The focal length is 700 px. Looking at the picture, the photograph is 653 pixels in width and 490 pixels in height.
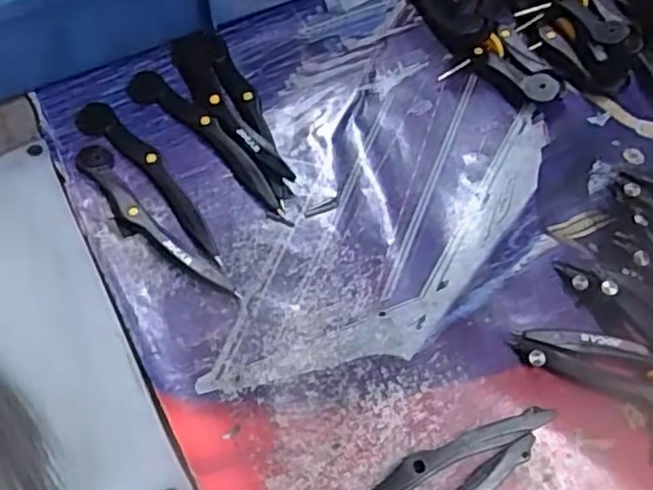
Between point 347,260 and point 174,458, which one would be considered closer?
point 174,458

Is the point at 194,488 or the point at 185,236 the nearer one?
the point at 194,488

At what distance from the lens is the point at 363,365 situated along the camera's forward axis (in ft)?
1.031

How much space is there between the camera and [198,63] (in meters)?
0.388

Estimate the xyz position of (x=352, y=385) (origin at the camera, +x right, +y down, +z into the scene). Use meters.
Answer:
(0.012, 0.063, 0.311)

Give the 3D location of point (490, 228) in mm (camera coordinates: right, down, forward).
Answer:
(81, -8, 345)

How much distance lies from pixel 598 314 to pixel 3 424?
0.886 ft

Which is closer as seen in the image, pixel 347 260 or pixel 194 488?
pixel 194 488

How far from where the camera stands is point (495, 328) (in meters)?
0.321

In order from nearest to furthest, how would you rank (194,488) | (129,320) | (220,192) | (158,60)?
(194,488), (129,320), (220,192), (158,60)

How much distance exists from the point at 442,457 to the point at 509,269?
0.098 metres

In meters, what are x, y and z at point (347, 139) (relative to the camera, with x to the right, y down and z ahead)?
(0.011, -0.056, 0.370)

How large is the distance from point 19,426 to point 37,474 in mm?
23

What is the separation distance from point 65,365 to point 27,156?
0.380 feet

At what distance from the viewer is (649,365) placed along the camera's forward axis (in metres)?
0.304

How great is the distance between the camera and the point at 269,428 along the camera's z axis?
301 millimetres

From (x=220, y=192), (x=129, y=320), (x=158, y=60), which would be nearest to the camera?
(x=129, y=320)

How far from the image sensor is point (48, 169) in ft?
1.159

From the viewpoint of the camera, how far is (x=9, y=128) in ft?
1.220

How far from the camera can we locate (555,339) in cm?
30.9

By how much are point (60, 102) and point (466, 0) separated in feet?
0.759

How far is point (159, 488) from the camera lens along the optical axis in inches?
11.25

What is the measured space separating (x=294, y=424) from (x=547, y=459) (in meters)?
0.108
